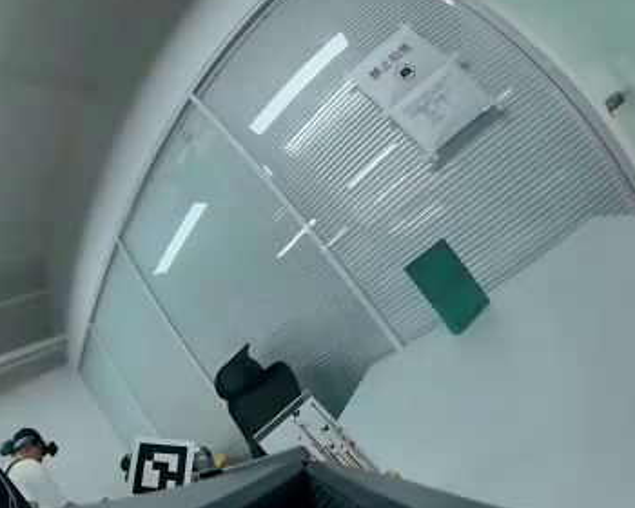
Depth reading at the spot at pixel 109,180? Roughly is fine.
It's about 1.8 meters away.
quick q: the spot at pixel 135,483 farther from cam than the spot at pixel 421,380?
no
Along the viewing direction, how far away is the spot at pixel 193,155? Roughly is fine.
Somewhere near 1.5 meters.
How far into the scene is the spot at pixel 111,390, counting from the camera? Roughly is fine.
I'd say 2.2 meters.
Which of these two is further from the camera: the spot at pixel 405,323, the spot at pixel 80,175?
The spot at pixel 80,175 is the farther one.
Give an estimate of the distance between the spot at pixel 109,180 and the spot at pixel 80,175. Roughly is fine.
Roughly 0.6 meters in a straight line.
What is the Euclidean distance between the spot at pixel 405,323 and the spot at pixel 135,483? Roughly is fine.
They're about 1.0 meters apart.
